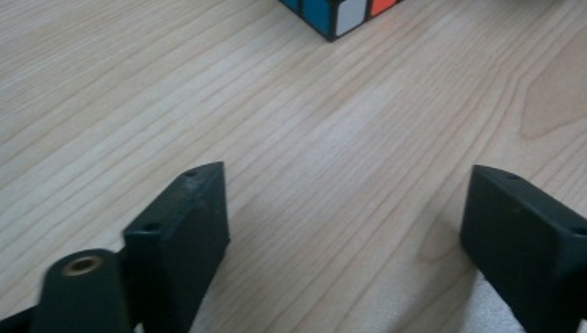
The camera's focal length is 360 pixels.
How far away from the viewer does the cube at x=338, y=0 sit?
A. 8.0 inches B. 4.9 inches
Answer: B
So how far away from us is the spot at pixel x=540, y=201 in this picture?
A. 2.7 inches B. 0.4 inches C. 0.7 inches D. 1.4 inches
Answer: A
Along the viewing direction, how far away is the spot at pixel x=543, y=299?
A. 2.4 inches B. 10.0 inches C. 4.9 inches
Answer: A
